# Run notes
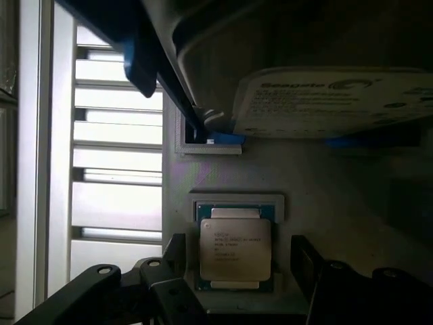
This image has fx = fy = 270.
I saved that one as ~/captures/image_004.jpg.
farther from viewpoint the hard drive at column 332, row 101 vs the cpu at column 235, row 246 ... the cpu
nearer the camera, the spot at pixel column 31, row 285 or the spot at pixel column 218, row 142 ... the spot at pixel column 218, row 142
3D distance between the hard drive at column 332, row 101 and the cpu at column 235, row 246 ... 0.110 m
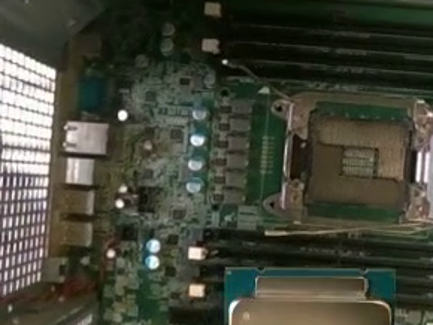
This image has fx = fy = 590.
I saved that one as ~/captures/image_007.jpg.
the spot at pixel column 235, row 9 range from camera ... 0.339 m
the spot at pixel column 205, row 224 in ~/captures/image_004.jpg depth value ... 0.156 m
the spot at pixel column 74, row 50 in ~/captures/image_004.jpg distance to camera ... 0.174 m
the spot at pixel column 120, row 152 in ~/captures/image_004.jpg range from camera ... 0.176 m
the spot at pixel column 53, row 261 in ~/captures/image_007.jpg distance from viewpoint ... 0.321 m
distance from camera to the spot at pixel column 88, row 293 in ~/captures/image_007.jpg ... 0.340 m
